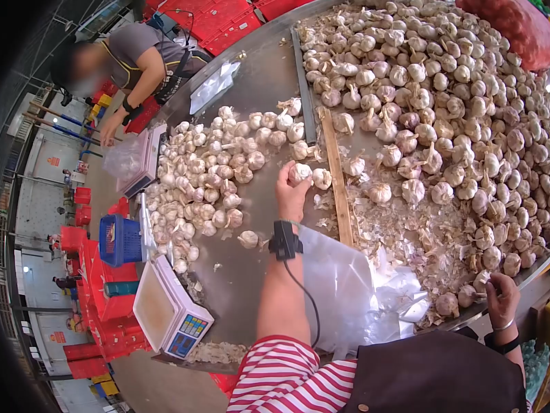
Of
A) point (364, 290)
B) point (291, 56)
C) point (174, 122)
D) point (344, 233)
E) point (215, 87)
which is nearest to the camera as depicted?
point (364, 290)

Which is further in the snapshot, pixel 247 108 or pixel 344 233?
pixel 247 108

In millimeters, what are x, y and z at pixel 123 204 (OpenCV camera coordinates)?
(-1344, -23, 1499)

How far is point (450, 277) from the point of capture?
333 mm

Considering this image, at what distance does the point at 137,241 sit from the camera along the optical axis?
2.658 feet

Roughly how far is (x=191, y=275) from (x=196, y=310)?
0.496 feet

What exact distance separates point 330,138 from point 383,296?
39.6 cm

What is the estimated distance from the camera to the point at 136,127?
1.054 metres

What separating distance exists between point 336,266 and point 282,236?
15.5 centimetres

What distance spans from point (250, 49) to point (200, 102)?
329mm

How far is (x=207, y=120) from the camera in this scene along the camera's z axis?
0.781 m

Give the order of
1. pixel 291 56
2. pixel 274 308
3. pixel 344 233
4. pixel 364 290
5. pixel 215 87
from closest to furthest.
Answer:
1. pixel 274 308
2. pixel 364 290
3. pixel 344 233
4. pixel 291 56
5. pixel 215 87

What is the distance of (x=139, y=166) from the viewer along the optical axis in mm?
752

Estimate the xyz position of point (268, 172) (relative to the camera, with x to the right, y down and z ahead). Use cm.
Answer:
(-1.9, -9.9, 61.7)

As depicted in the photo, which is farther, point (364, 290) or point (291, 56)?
point (291, 56)

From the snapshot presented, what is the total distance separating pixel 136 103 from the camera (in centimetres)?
59.6

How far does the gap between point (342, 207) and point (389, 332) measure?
1.033ft

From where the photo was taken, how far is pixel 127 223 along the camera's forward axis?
77.1cm

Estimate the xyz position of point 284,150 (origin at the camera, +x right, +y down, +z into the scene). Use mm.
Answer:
(24, -160, 589)

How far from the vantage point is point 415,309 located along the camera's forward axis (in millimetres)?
344

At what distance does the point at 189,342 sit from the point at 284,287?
21.75 inches

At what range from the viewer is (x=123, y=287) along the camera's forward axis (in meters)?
0.716

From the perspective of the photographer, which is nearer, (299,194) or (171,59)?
(299,194)
